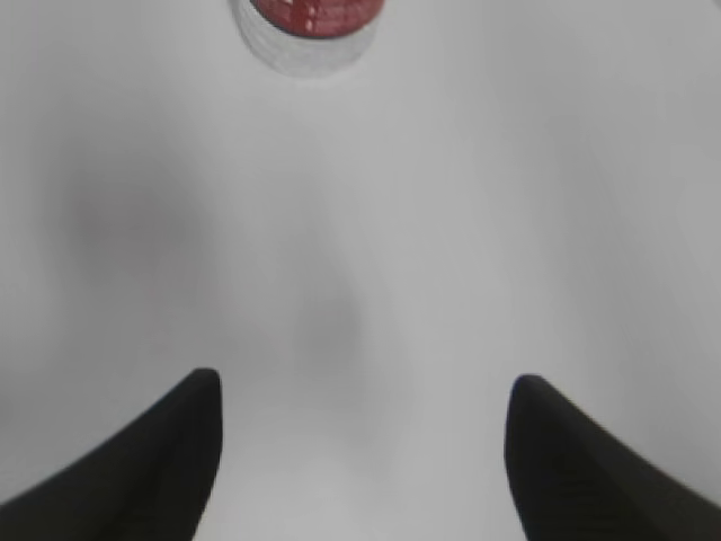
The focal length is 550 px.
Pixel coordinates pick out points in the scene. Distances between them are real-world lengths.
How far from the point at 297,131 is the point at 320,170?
19mm

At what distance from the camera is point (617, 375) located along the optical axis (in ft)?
0.735

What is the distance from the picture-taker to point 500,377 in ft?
0.705

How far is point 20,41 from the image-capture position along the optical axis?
0.723 feet

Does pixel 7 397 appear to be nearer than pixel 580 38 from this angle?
Yes

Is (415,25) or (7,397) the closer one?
(7,397)

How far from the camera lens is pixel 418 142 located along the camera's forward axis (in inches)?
9.44

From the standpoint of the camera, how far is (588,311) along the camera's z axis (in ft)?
0.746

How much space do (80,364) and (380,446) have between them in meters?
0.108

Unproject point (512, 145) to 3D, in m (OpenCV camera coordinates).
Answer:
(0.064, -0.047, 0.241)

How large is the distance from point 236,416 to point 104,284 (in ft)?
0.220

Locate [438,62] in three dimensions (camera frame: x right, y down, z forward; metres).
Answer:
(0.034, -0.087, 0.251)

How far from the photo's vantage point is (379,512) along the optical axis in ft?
0.639

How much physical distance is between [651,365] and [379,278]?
118 millimetres

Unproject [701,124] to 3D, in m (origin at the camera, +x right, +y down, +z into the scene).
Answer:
(0.157, -0.061, 0.260)

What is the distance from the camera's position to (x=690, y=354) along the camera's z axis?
23.2 cm

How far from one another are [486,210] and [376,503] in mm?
121

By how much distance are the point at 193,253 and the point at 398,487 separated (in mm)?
114

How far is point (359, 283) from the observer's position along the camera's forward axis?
0.708ft

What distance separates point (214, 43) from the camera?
232 mm
